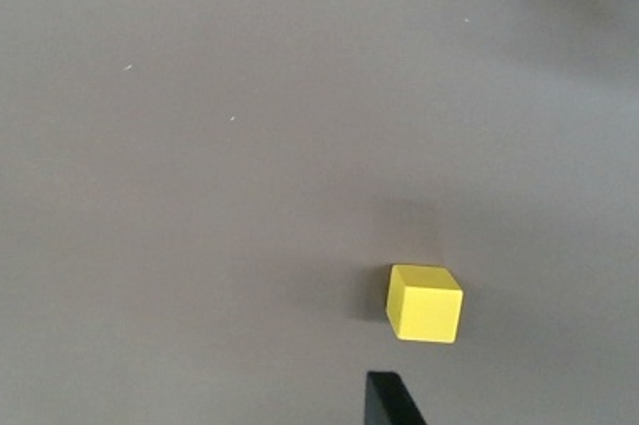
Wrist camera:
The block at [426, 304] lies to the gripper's right.
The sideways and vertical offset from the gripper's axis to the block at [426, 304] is 186 mm to the right and 113 mm down.
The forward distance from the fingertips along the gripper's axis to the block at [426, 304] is 371 mm.
